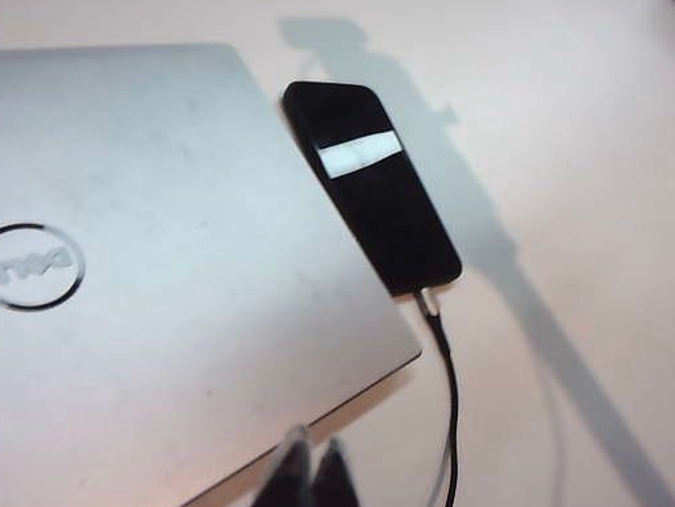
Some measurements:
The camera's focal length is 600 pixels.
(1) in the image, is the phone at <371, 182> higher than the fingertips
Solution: Yes
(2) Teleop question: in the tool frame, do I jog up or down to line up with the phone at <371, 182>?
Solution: Down
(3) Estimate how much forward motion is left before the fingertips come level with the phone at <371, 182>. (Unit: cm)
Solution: Approximately 29.5 centimetres
